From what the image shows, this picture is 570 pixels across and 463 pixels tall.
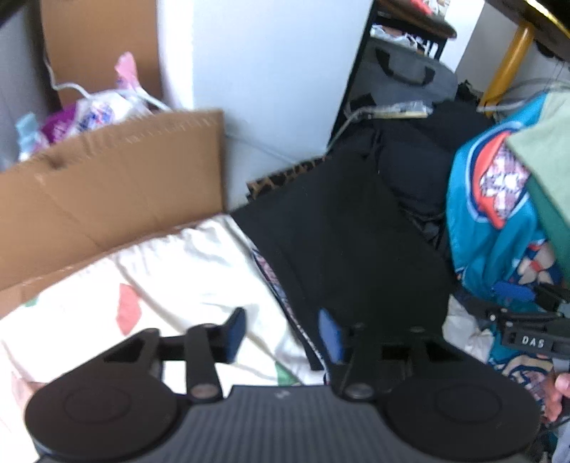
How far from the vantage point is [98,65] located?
1.203 ft

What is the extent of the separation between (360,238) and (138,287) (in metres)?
0.343

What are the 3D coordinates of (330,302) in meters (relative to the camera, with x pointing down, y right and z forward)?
(0.059, 0.057, 0.309)

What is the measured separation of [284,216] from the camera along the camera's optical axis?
363 millimetres

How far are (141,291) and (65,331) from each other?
16.3 cm

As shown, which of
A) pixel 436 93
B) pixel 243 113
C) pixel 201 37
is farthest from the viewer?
pixel 436 93

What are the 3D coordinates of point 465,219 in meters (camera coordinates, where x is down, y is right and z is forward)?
(-0.055, 0.300, 0.357)

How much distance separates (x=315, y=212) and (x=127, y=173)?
0.887ft

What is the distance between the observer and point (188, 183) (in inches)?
14.90

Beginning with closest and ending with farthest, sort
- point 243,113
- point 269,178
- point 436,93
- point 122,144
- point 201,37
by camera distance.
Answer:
point 201,37 → point 122,144 → point 243,113 → point 269,178 → point 436,93

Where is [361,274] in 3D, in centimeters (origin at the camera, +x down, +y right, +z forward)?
(2.8, 10.1, 32.6)

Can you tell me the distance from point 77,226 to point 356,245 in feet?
1.483

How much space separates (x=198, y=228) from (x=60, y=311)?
0.296 m

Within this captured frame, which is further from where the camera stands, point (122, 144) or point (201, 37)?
point (122, 144)

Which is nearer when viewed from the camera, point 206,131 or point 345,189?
point 206,131

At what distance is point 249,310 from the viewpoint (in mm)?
375

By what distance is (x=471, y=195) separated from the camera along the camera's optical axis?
335mm

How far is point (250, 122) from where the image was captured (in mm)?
366

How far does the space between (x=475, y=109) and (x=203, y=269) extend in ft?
2.168

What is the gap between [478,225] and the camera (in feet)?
1.145

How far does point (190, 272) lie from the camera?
0.396 meters

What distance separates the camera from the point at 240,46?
0.836 ft

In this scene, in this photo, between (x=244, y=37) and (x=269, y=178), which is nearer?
(x=244, y=37)
